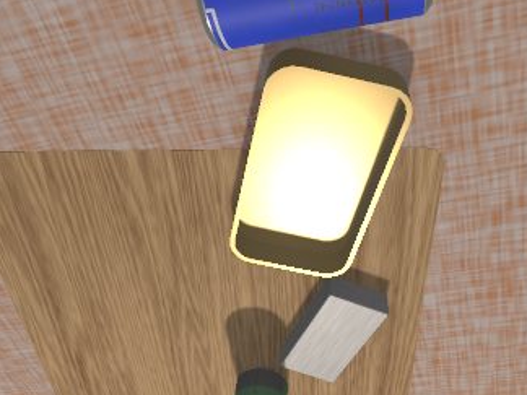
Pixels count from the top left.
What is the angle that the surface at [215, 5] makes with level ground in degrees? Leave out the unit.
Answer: 4
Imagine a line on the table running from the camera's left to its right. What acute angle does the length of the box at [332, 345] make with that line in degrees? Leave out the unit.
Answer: 68
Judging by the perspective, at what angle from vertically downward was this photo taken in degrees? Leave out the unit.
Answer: 37
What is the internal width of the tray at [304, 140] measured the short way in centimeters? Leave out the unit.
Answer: 9
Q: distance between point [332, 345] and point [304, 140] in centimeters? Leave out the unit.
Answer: 20
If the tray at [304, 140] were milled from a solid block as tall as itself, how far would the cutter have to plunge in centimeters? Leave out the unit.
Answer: 2
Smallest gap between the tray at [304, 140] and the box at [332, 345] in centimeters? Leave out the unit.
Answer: 2
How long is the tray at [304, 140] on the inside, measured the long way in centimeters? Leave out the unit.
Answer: 16
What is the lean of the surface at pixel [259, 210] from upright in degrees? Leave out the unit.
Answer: 90
